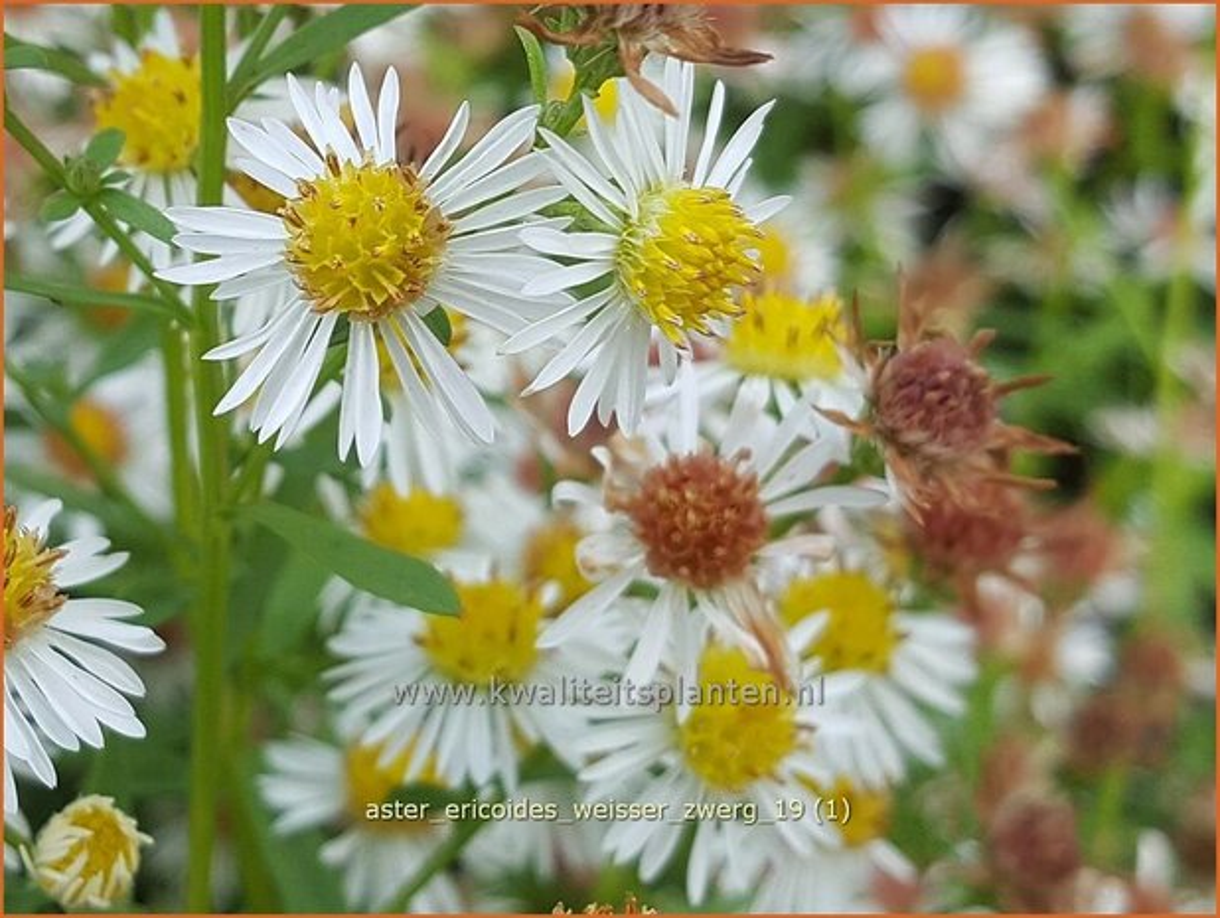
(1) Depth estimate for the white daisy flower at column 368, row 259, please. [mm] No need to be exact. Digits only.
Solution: 79
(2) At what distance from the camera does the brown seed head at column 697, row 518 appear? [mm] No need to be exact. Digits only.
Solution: 89
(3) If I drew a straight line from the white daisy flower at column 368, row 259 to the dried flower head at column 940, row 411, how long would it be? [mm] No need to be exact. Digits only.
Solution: 22
